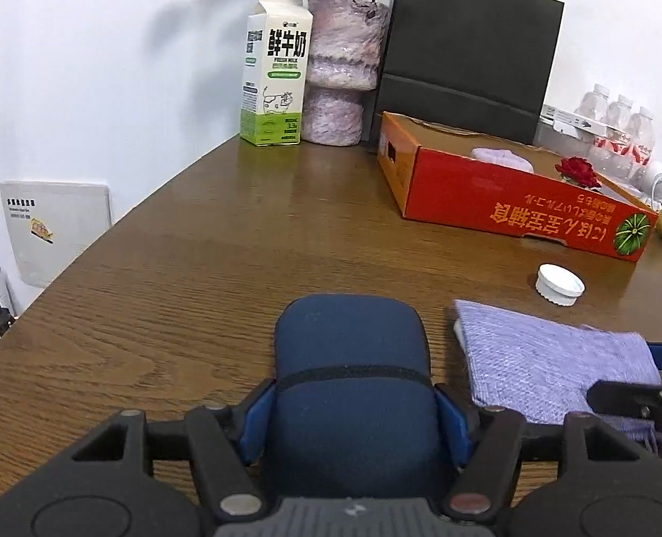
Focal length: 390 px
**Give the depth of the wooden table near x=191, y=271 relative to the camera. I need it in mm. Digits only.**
248

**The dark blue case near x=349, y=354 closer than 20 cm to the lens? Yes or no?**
yes

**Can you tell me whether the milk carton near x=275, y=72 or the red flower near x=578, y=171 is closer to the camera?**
red flower

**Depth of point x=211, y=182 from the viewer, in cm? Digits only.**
39.5

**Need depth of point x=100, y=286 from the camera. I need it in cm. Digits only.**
22.0

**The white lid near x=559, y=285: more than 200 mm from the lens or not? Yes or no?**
yes

